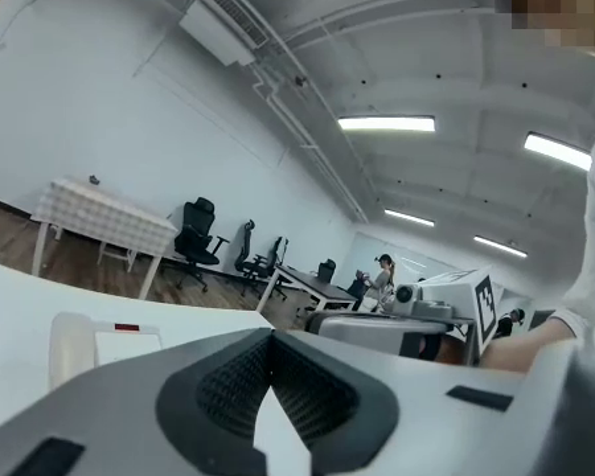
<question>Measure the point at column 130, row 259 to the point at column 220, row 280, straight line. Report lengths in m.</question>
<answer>1.364 m</answer>
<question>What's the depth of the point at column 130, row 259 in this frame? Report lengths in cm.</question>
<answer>162.8 cm</answer>
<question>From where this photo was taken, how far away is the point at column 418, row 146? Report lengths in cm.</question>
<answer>304.3 cm</answer>
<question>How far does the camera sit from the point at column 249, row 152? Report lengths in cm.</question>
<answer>278.4 cm</answer>
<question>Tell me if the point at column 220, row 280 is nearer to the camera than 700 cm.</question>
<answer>yes</answer>
